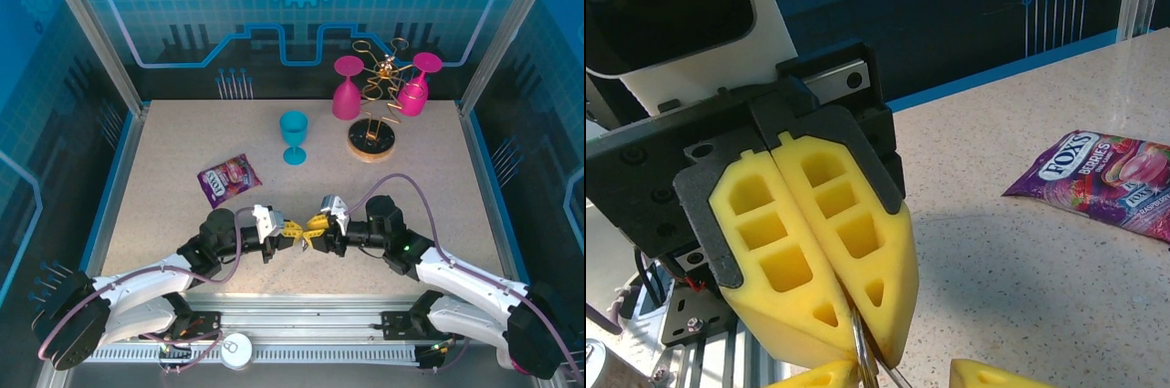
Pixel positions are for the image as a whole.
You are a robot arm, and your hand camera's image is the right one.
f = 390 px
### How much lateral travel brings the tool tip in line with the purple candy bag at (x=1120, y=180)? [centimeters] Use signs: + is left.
-20.7

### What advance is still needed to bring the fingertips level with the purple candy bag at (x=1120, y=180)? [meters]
0.282

